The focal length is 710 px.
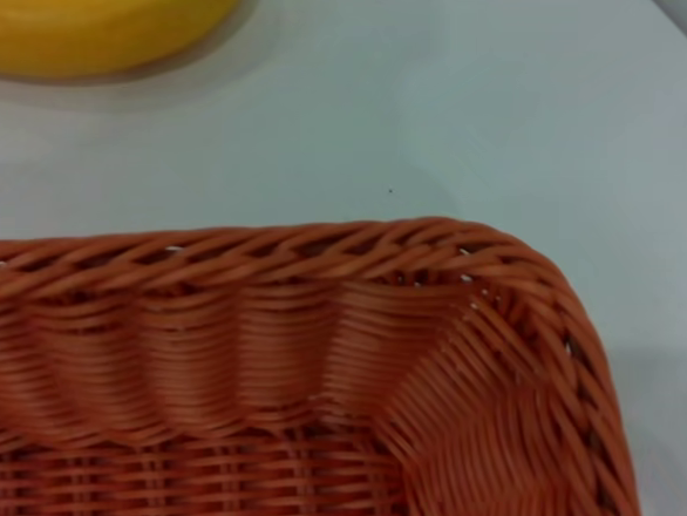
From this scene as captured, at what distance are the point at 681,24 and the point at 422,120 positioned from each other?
12.9cm

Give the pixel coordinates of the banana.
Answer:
(83, 24)

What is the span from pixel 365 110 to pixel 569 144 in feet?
0.26

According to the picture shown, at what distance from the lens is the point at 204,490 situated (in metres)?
0.20

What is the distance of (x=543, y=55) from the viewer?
0.911ft

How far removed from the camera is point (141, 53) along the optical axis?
241 millimetres

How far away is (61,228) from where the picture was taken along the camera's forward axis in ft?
0.76

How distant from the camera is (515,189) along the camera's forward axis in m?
0.26

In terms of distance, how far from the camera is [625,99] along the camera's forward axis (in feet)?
0.91

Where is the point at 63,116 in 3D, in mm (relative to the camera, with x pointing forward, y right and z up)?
(245, -95, 48)

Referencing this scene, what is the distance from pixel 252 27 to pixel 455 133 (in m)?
0.09

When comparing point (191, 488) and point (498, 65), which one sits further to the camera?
point (498, 65)

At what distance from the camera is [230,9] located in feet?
0.86

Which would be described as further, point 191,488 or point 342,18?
point 342,18

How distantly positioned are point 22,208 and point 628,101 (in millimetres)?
223

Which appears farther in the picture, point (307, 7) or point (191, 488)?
point (307, 7)

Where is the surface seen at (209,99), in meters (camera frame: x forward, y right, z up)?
(0.254, -0.047, 0.056)

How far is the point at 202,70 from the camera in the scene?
0.844 feet

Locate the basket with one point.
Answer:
(330, 240)
